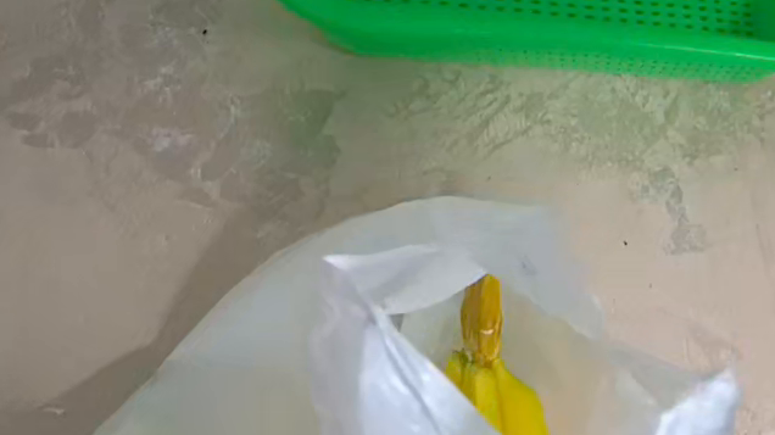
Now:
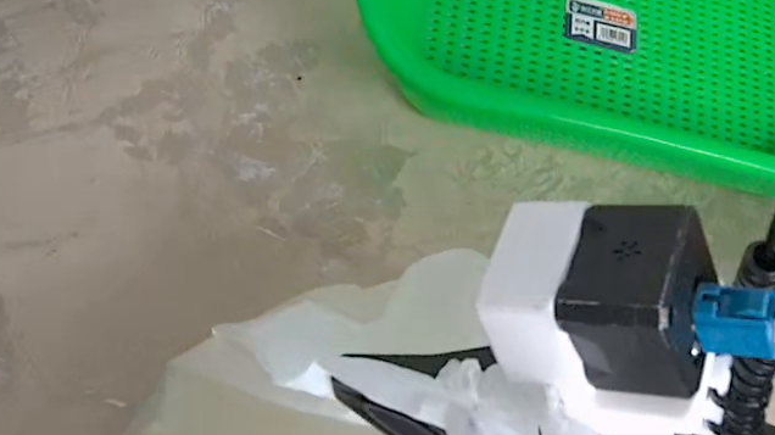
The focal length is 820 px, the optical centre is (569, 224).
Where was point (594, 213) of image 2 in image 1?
moved
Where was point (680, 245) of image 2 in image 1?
moved
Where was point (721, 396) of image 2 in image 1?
moved
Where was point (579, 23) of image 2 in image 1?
out of view
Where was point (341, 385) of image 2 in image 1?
moved
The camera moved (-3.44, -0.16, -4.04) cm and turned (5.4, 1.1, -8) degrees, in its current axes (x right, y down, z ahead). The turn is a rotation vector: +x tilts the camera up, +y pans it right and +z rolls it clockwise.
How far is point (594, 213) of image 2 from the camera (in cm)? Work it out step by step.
In image 1: it moved, so can't triangulate
Depth ~ 17.6 cm
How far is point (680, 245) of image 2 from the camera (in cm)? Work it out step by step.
In image 1: it moved, so can't triangulate
Depth ~ 16.9 cm
